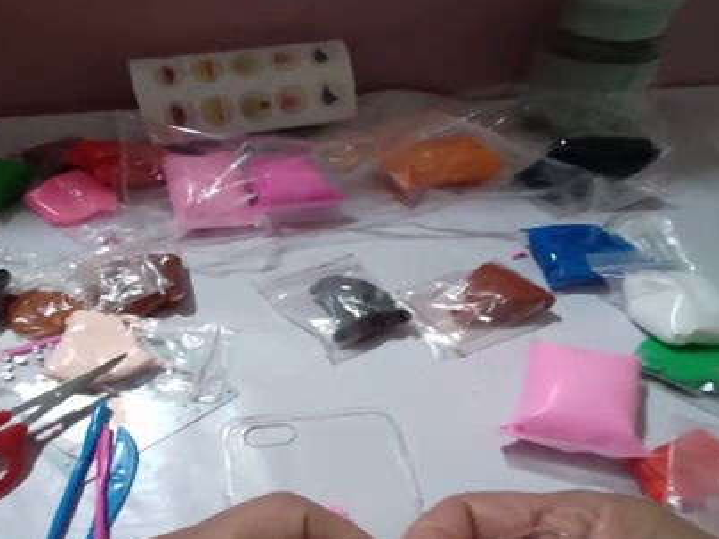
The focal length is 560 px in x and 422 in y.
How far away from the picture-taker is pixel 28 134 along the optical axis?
1.498 feet

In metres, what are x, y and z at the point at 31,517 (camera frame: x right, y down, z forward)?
(-0.131, 0.126, 0.187)

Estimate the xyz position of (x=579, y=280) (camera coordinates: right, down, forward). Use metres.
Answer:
(0.111, 0.011, 0.313)

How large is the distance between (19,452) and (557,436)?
221 mm

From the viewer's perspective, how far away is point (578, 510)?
0.450 feet

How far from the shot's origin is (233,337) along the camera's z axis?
0.276 metres

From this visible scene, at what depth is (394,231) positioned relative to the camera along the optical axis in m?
0.368

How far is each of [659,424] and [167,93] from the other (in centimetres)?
38.8

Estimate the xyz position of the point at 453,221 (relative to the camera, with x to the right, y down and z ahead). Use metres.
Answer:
(0.055, -0.034, 0.376)

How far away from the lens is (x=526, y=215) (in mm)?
382

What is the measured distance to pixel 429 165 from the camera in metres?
0.384

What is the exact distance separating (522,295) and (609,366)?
0.215 ft

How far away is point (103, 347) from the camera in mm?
250

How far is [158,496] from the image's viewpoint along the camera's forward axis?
0.196 m

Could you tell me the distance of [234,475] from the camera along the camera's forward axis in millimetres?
206
